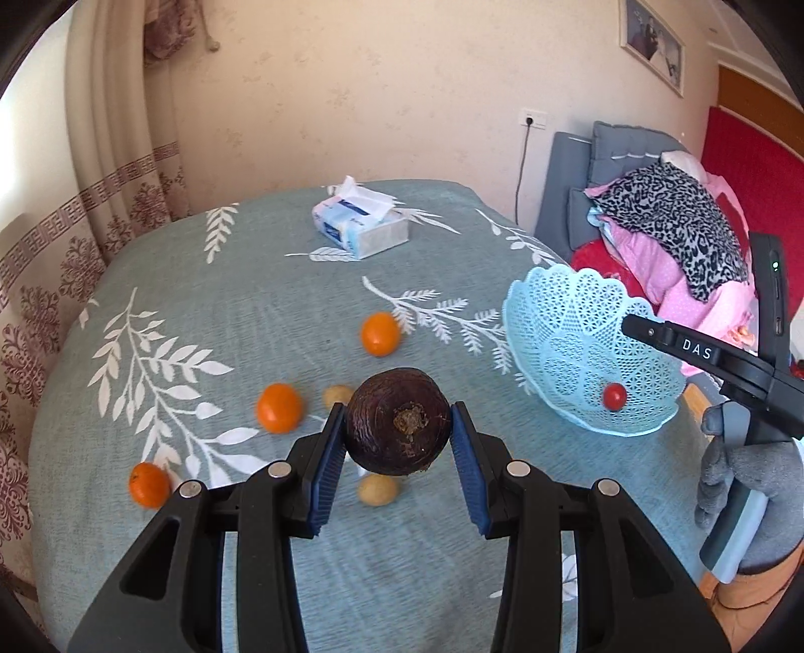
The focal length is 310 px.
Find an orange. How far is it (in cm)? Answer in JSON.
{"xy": [381, 334], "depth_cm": 28.6}
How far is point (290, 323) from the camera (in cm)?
32.5
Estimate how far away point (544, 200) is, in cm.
145.5
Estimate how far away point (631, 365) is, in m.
0.279
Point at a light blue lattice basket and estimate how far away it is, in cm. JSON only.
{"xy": [562, 316], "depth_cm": 33.2}
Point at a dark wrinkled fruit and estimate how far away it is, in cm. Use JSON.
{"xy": [397, 416], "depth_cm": 10.4}
